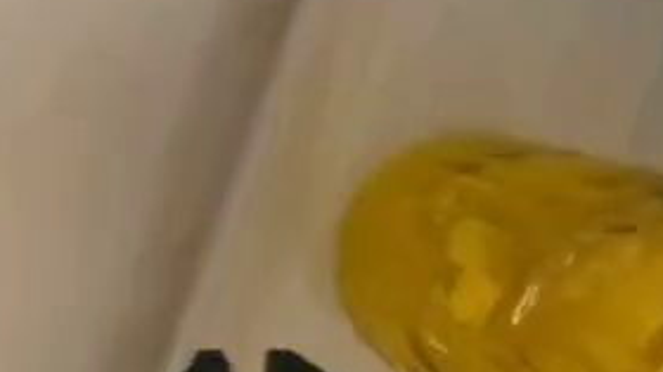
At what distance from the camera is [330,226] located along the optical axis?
192 mm

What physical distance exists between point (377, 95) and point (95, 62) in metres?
0.080

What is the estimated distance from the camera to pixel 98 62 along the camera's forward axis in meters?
0.210

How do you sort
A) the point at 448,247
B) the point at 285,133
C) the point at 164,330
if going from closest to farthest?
the point at 448,247 → the point at 285,133 → the point at 164,330

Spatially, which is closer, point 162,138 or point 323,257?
point 323,257

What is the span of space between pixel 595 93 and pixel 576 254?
0.266ft

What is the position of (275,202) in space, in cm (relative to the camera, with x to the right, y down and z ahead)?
(-1.4, 0.4, 18.7)

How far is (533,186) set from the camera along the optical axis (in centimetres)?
15.8

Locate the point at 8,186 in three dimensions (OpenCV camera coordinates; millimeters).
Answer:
(-92, -1, 207)

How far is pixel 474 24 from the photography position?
0.194m

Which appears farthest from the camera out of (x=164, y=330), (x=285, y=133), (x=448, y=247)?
(x=164, y=330)

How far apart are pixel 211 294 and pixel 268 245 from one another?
0.019 meters

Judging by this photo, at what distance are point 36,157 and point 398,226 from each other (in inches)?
4.13

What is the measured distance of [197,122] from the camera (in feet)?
0.730

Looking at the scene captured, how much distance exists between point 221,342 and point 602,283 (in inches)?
3.57

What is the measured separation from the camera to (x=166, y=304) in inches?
9.01

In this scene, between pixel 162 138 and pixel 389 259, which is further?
pixel 162 138

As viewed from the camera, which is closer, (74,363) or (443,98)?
(443,98)

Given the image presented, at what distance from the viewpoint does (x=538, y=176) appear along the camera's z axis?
16.0 cm

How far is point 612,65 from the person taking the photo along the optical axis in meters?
0.207

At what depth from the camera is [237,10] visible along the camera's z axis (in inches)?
8.68

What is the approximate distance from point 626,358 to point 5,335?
166 millimetres

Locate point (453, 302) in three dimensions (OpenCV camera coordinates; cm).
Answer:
(2.2, 2.2, 15.2)
